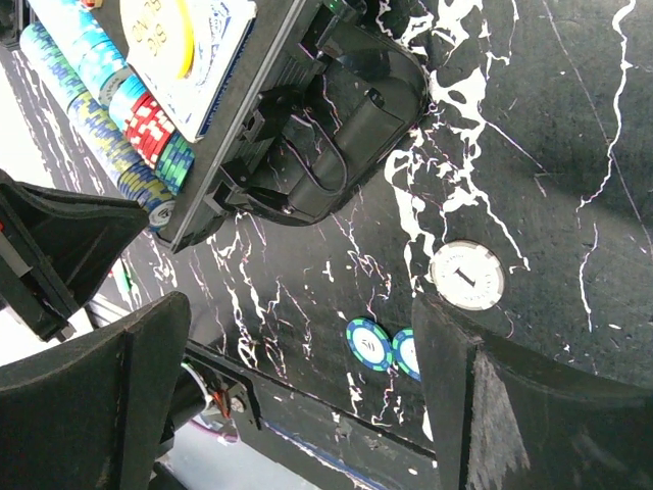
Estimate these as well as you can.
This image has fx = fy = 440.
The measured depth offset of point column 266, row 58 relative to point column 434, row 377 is 0.080 meters.
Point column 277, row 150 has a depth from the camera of 0.292 meters.
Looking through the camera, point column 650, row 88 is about 0.159 meters away.
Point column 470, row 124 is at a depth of 0.205 meters.
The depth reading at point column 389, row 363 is 0.297 meters.
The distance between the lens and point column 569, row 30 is 0.167 meters.
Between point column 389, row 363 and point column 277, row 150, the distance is 0.161 meters.
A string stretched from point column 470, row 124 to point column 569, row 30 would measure 0.052 meters.
